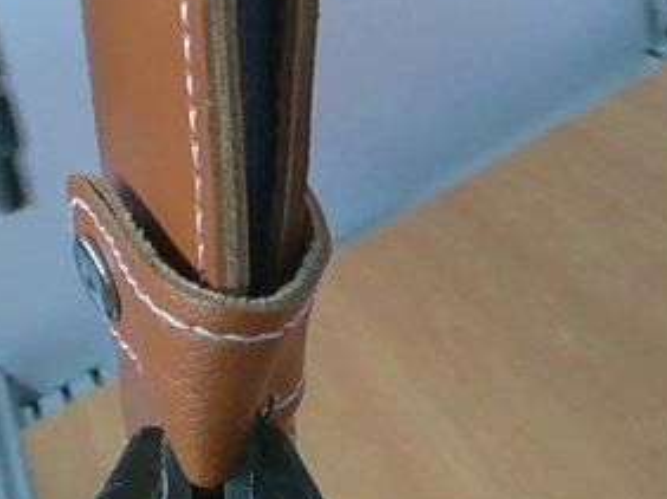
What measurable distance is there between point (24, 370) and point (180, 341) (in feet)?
2.66

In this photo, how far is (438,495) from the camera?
2.038ft

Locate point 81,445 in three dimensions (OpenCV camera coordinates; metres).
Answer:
(-0.200, 0.155, 0.736)

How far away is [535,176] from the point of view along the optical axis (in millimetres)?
819

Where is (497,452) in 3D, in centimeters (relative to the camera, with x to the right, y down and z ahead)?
(10.2, 12.8, 63.1)

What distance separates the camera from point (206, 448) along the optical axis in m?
0.08

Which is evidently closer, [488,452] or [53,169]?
[488,452]

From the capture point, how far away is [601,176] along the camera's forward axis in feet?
2.61

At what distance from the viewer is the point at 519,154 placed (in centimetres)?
84.6

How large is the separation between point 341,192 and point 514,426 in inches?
12.51

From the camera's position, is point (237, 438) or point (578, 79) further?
point (578, 79)

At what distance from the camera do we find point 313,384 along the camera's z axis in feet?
2.35

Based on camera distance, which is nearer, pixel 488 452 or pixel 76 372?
pixel 488 452

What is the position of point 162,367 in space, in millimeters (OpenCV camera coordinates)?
(-15, 10, 80)

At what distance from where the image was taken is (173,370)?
7.8 cm

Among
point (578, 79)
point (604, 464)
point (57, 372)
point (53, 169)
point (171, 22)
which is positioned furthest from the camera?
point (578, 79)

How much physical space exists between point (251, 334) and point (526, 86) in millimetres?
887

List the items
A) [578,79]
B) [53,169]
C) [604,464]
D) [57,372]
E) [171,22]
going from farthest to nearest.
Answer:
1. [578,79]
2. [57,372]
3. [53,169]
4. [604,464]
5. [171,22]

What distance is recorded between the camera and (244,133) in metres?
0.07

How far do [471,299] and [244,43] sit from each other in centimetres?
67.4

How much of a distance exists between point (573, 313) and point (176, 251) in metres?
0.65

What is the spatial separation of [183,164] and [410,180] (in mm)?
849

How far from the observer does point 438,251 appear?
2.577 ft
